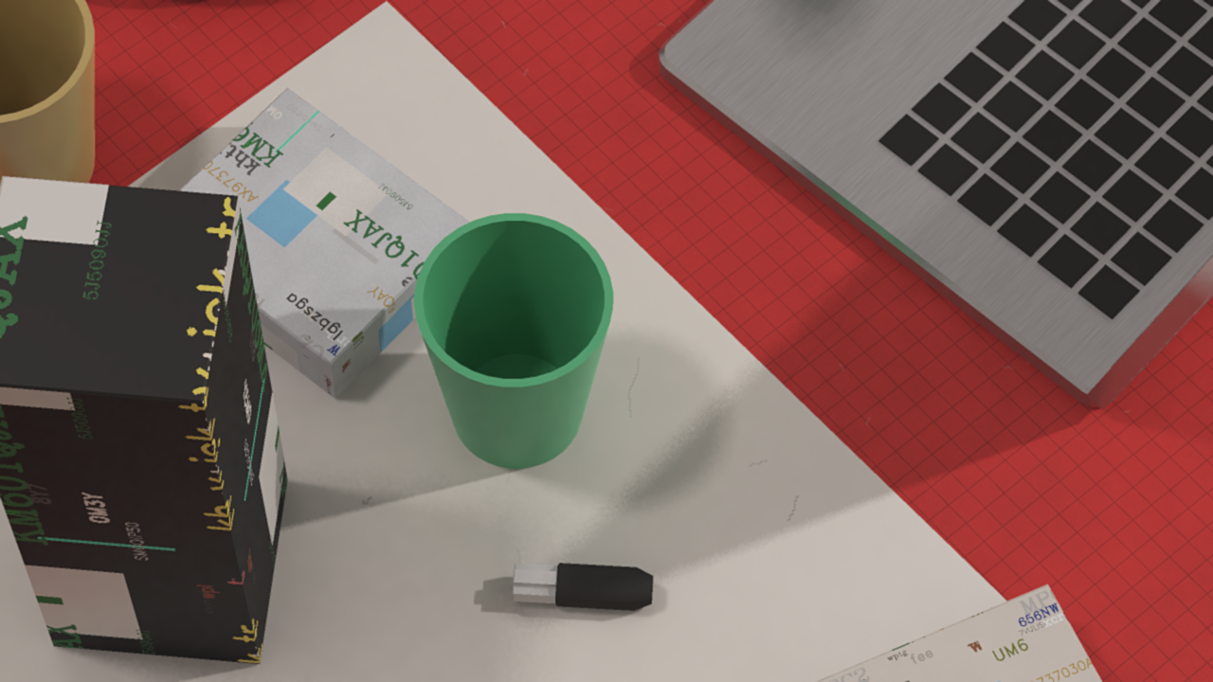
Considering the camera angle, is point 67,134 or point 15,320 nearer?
point 15,320

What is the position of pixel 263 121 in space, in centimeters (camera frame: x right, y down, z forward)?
(-12.6, -8.0, 118.2)

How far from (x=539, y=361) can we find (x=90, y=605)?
0.190m

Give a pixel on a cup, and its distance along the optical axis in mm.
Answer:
(515, 328), 1151 mm

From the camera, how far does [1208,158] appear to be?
1.198m

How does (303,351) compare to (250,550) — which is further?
(303,351)

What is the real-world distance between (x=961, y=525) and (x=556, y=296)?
164 millimetres

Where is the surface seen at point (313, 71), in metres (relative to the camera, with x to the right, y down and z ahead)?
(-0.112, -0.103, 1.225)

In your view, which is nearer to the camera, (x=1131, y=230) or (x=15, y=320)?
(x=15, y=320)

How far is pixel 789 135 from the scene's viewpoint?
3.938ft

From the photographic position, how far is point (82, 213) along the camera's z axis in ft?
3.168

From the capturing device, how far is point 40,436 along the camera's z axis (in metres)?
0.965

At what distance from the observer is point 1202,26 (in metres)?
1.226

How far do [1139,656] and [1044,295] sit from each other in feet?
0.458

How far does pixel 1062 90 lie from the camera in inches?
47.69

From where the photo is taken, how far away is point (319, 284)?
1150mm

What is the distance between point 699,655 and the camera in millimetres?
1114

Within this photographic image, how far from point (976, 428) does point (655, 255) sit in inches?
5.32
